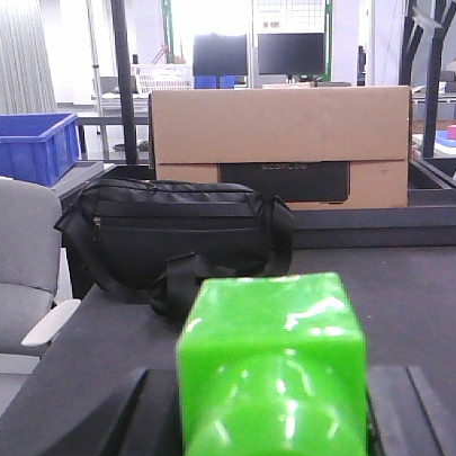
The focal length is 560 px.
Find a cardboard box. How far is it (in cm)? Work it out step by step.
Pixel: (280, 146)
Opposite edges: (153, 147), (408, 147)
Size in pixels = 408 − 153 = 255 px
Physical size ≈ 44.1 cm
Depth = focal length × physical size / size in pixels = 560 × 44.1 / 255 = 96.8 cm
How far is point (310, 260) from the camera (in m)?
0.95
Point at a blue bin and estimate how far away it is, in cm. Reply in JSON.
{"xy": [5, 144], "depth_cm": 143.1}
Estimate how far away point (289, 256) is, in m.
0.87
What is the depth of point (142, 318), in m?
0.76
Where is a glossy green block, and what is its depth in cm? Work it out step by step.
Pixel: (273, 382)
Opposite edges: (181, 409), (365, 405)
Size in pixels = √((365 − 181)² + (409 − 405)²) = 184 px
Physical size ≈ 2.9 cm
Depth = focal length × physical size / size in pixels = 560 × 2.9 / 184 = 8.8 cm
